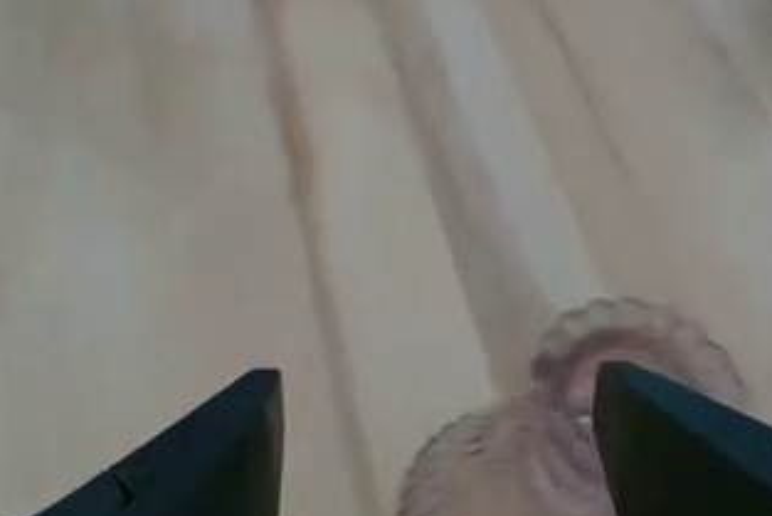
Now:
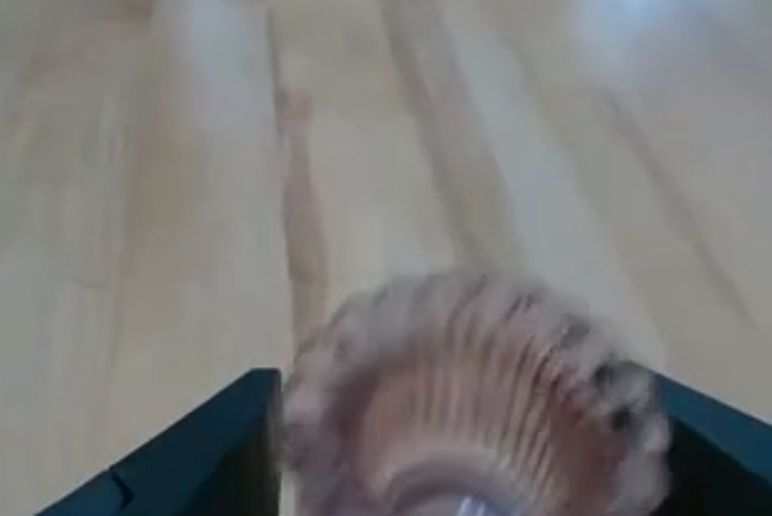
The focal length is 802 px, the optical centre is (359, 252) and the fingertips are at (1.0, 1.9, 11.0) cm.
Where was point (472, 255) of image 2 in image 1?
[427, 135]
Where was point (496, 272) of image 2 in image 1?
[446, 149]
